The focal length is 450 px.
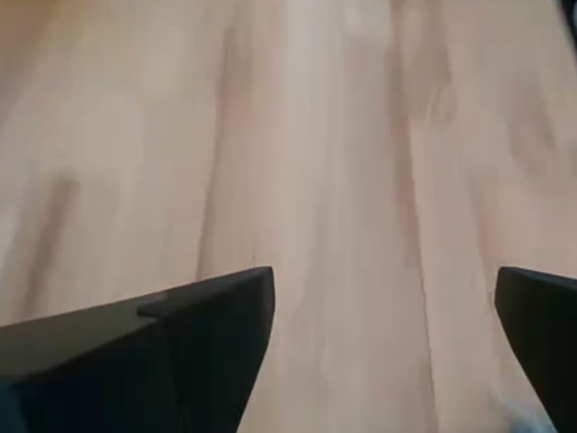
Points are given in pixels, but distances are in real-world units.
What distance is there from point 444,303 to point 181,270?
0.517ft

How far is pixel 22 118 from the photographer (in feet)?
0.915

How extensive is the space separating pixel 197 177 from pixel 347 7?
209 mm

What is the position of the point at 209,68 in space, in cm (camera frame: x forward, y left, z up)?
(31.9, 5.3, 10.3)

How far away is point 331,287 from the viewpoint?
0.863 ft

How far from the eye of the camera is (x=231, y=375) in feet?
0.279

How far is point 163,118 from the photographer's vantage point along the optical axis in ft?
0.969

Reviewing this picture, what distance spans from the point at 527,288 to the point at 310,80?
27.2 cm

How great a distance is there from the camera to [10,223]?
9.91 inches

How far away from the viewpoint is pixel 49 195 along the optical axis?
261mm

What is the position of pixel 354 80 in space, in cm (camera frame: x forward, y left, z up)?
(33.9, -5.1, 10.4)

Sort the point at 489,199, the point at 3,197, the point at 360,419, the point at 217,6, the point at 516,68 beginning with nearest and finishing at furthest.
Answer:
the point at 360,419 → the point at 3,197 → the point at 489,199 → the point at 217,6 → the point at 516,68

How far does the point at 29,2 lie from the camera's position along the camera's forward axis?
31.6 cm

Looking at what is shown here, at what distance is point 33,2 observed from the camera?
0.317 m

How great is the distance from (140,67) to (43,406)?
0.298 meters

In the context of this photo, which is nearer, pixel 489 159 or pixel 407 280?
pixel 407 280

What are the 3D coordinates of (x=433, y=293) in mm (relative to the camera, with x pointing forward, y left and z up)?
(272, -91, -49)

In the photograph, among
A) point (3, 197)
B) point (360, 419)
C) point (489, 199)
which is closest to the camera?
point (360, 419)

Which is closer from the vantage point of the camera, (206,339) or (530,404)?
(206,339)

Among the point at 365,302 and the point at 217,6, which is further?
the point at 217,6

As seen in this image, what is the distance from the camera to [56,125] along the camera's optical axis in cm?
28.1

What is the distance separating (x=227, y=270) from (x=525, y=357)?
18.9 centimetres

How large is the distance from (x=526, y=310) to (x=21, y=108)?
0.961 ft
